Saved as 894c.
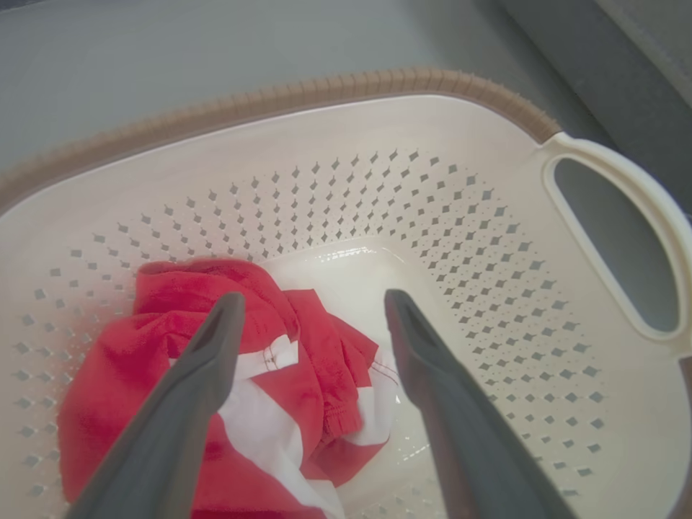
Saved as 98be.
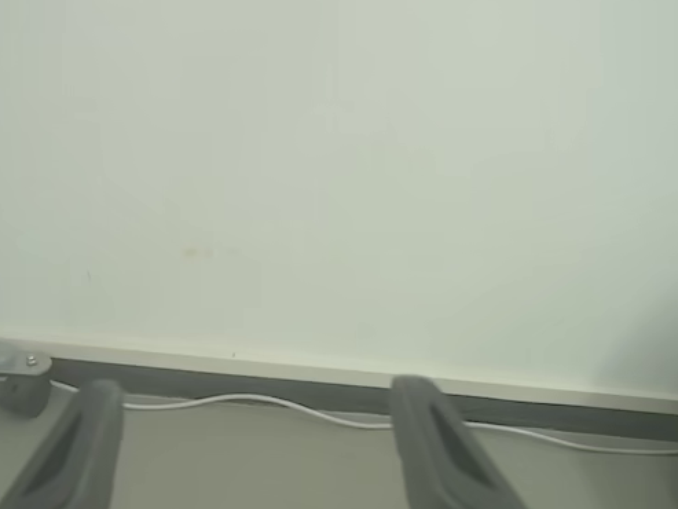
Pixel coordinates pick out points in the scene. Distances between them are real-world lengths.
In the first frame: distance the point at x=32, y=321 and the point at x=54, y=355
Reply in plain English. The 3D distance between the point at x=32, y=321 and the point at x=54, y=355 comes to 3 centimeters.
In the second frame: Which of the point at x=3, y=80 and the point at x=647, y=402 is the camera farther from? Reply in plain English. Of the point at x=3, y=80 and the point at x=647, y=402, the one sitting further away is the point at x=647, y=402.
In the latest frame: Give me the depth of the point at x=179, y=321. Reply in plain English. From the lens, the point at x=179, y=321 is about 85 centimeters away.
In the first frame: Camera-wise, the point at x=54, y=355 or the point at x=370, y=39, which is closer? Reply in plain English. When the point at x=54, y=355 and the point at x=370, y=39 are compared by distance to the camera, the closer is the point at x=54, y=355.
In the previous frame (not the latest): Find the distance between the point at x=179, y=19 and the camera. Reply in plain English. By my estimate, the point at x=179, y=19 is 39 centimeters from the camera.
